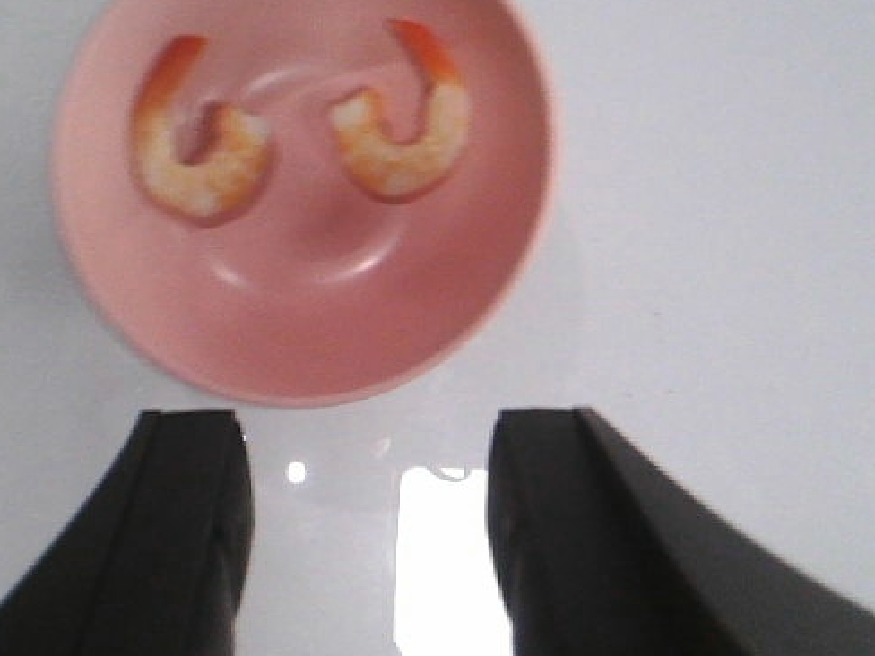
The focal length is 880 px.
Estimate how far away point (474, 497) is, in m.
0.29
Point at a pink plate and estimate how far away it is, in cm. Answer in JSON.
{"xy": [323, 296], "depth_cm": 28.4}
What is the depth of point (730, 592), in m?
0.07
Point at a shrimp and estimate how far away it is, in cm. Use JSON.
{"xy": [391, 171], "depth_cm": 28.3}
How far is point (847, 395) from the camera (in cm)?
29.4
